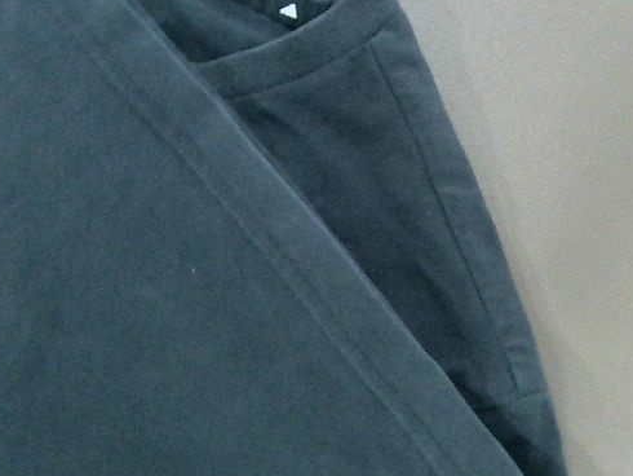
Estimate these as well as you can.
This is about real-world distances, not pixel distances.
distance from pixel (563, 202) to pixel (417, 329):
7 cm.
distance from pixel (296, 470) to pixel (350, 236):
8 cm.
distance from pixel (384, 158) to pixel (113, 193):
10 cm.
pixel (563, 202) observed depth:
20 cm.
